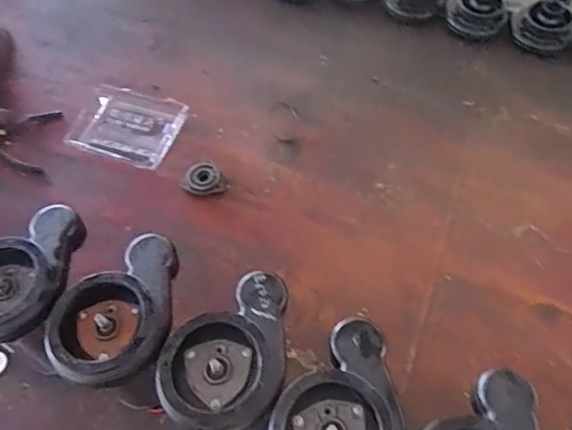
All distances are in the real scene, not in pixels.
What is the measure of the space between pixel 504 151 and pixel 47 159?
2.570 feet

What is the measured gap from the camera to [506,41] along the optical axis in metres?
1.037

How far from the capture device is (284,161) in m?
0.869

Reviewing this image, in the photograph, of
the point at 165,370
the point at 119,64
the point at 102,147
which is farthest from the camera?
the point at 119,64

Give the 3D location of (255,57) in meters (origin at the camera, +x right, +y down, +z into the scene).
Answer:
(-0.060, -0.308, 1.013)

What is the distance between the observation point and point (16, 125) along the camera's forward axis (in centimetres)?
93.7

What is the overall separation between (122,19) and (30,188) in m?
0.433

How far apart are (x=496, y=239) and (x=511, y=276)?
0.062 metres

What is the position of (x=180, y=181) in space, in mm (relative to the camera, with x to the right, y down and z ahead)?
(-175, -55, 852)

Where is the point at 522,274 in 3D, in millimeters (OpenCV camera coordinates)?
(349, 87, 761)

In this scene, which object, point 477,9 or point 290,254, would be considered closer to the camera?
point 290,254

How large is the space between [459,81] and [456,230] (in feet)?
1.102

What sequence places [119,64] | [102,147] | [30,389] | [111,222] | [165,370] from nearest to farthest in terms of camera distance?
[165,370] → [30,389] → [111,222] → [102,147] → [119,64]

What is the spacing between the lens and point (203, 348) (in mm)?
533

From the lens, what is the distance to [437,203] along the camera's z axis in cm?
82.0

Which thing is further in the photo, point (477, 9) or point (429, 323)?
point (477, 9)

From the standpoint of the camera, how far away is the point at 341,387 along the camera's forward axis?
503 mm

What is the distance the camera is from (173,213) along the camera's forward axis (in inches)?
32.21

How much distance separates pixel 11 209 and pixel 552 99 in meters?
0.967

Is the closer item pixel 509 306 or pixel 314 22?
pixel 509 306

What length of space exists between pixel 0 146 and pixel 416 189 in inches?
28.10

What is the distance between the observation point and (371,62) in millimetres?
985

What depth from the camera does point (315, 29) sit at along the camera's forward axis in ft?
3.419
